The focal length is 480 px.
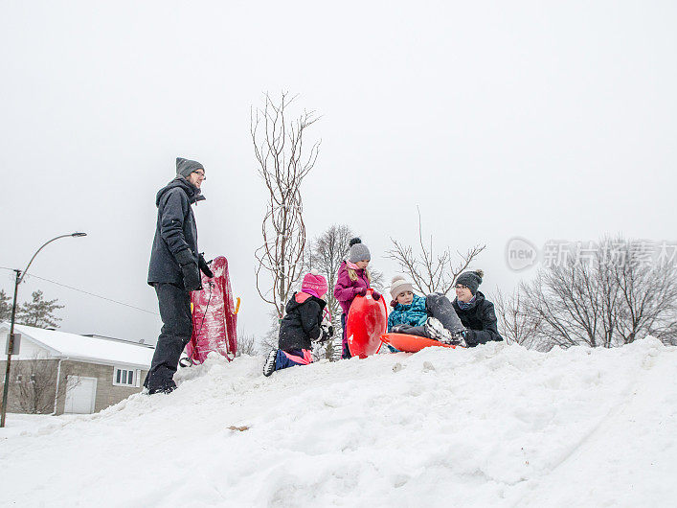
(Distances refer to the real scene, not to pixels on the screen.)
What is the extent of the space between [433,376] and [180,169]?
150 inches

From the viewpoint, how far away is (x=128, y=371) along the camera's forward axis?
29444 mm

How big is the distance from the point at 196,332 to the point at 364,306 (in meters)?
2.18

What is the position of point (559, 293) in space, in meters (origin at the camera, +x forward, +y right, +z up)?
(23.69, 10.93, -1.97)

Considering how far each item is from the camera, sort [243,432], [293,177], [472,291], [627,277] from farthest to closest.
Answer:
[627,277] → [293,177] → [472,291] → [243,432]

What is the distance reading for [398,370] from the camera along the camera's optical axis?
160 inches

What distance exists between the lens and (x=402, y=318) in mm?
5756

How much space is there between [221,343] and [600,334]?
21.3 metres

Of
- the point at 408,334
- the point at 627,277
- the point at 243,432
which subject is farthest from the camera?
the point at 627,277

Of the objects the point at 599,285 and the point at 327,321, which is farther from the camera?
the point at 599,285

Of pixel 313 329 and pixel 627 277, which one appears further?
pixel 627 277

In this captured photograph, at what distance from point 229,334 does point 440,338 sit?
8.93 ft

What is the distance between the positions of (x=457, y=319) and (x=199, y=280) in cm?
291

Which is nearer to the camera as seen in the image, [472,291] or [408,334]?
[408,334]

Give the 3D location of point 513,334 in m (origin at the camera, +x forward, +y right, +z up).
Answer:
(20.63, 7.54, -3.45)

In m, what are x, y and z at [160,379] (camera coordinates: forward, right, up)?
(4.91, -1.83, -1.28)

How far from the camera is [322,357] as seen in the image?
14.8 meters

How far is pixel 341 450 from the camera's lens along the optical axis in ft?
8.55

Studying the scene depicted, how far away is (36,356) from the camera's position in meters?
25.0

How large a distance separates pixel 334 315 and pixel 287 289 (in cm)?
1091

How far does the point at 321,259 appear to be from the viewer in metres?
21.7

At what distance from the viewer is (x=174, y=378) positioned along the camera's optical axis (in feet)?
18.0

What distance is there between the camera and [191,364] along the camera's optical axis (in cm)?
590
